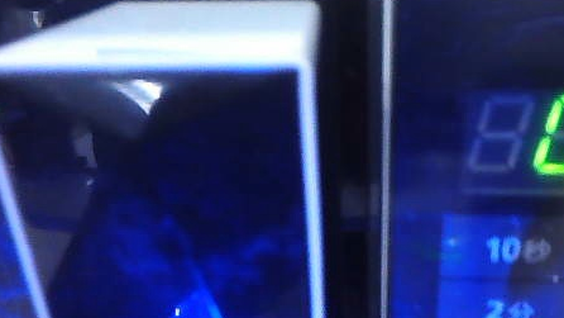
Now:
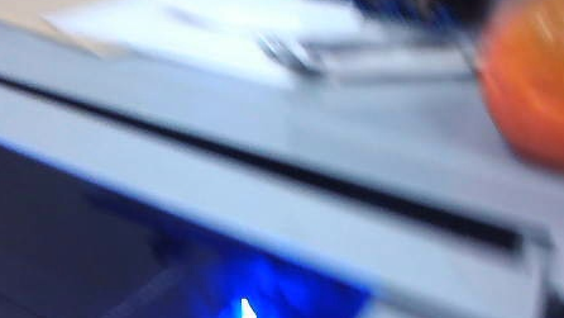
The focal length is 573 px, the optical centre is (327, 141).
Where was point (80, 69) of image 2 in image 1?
out of view
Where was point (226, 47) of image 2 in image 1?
out of view
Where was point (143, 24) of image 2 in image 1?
out of view
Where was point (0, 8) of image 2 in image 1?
out of view
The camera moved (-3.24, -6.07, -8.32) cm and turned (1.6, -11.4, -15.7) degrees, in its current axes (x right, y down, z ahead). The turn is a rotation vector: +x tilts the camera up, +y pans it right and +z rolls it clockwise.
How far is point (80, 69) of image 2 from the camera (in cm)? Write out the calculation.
In image 1: out of view, so can't triangulate
Depth ≈ 26.5 cm
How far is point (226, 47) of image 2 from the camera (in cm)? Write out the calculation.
In image 1: out of view, so can't triangulate
Depth ≈ 31.7 cm
